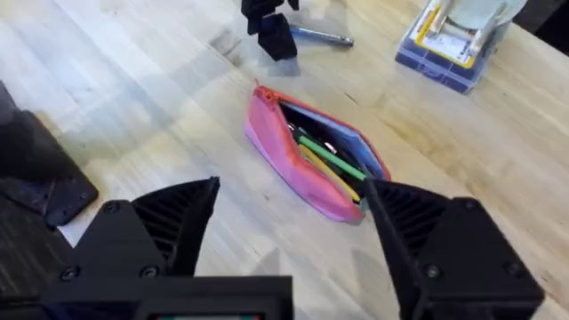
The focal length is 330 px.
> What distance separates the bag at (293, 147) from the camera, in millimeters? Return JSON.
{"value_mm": 424}
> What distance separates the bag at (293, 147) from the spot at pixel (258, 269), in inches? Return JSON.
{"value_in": 6.9}
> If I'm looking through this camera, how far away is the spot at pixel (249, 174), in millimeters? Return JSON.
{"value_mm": 490}
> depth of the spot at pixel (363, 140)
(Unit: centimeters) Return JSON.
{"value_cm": 39.6}
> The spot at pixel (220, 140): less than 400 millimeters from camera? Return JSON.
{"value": false}
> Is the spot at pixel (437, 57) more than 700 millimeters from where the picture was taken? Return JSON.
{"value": false}
